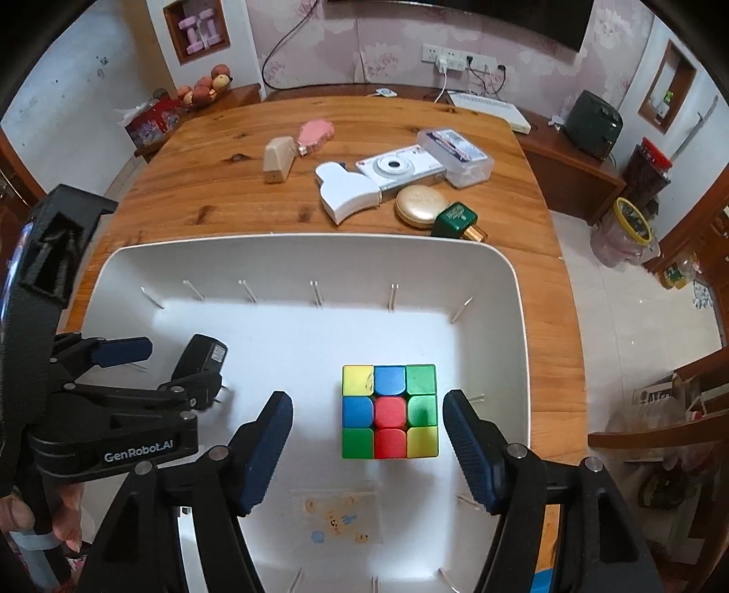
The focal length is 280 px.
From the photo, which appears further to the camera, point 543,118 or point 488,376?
point 543,118

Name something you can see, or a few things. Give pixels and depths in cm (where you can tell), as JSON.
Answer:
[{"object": "white flat case", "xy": [346, 194], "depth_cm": 24.5}, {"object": "black plug adapter", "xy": [205, 358], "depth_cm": 18.5}, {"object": "white bin", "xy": [515, 292], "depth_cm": 14.0}, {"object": "beige block", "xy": [278, 160], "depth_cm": 26.1}, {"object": "clear box", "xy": [456, 151]}, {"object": "green bottle", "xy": [456, 221], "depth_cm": 21.5}]

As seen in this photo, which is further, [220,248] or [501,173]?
[501,173]

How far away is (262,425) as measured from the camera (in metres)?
0.085

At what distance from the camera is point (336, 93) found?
35.44 inches

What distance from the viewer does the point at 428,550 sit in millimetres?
155

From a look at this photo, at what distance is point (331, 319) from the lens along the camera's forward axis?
220 mm

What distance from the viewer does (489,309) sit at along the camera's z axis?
0.170m

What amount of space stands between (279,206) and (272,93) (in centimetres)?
123.9

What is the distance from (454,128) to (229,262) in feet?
1.204

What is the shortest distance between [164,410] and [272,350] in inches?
4.60

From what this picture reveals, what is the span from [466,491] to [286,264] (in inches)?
7.97

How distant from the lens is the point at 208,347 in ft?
0.623

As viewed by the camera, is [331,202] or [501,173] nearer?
[331,202]

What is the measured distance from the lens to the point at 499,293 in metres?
0.158

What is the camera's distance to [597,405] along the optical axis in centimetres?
78.0

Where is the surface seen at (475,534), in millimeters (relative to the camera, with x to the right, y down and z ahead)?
(69, 136, 134)

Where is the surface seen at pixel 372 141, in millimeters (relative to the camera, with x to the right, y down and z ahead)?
(5, -236, 313)
